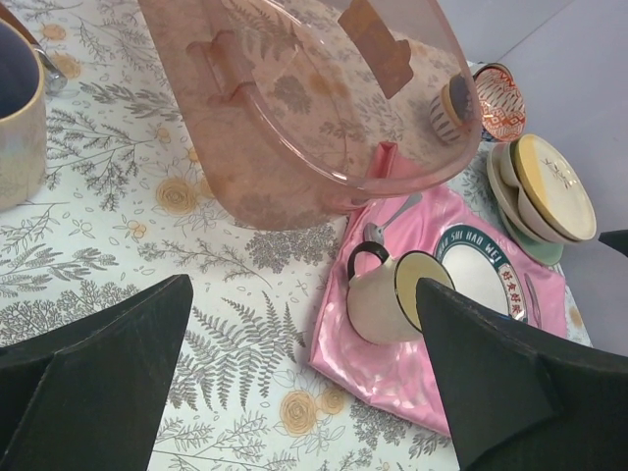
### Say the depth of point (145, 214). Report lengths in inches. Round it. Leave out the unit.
14

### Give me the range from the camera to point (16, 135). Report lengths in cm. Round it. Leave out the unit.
23

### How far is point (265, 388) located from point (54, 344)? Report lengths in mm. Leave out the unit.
297

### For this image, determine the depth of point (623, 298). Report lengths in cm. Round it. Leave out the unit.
69

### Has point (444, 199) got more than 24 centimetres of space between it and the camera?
yes

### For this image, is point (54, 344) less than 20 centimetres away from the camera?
yes

